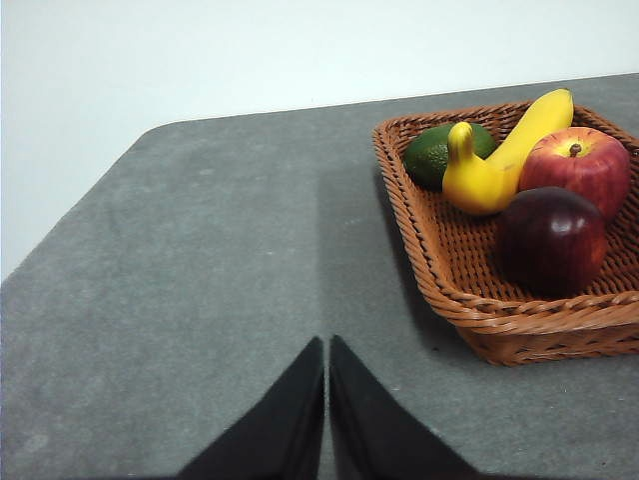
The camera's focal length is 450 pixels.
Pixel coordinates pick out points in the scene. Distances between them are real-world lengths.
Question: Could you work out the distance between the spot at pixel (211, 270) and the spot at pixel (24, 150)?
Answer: About 558 mm, straight-line.

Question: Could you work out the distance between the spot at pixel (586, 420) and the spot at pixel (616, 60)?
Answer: About 679 mm, straight-line.

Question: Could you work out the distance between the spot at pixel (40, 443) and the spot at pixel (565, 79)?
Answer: About 788 mm, straight-line.

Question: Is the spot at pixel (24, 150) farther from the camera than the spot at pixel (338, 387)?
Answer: yes

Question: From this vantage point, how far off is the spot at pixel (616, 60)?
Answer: It's 699 mm away.

